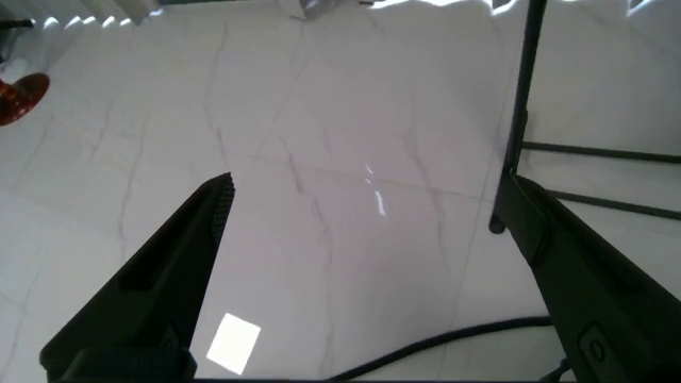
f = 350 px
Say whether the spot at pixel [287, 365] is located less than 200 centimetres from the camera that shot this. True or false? True.
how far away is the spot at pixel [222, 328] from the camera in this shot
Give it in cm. Around 100.1 centimetres.
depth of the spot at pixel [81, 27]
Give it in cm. Around 212.6 centimetres.
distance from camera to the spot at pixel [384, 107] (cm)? Around 119.4 centimetres.
